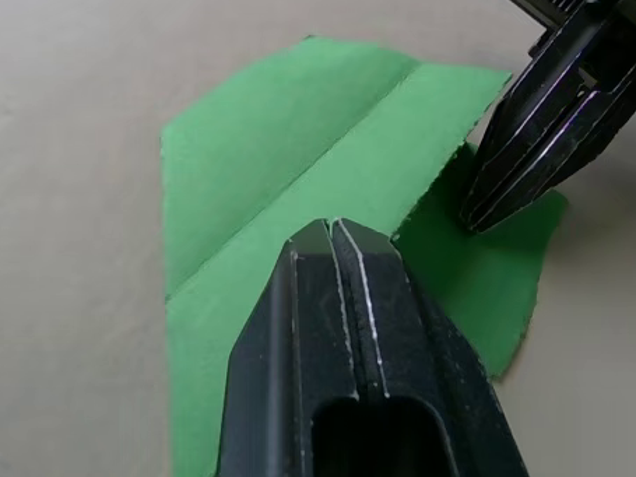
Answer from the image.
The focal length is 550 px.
Pixel (394,382) sits 60 millimeters from the camera.
Pixel (130,395) sits 122 millimeters from the camera.
Pixel (547,367) sits 149 millimeters from the camera.
Pixel (297,83) sits 177 millimeters from the camera.
Pixel (0,272) sits 130 millimeters from the camera.
Pixel (78,430) sits 116 millimeters from the camera.
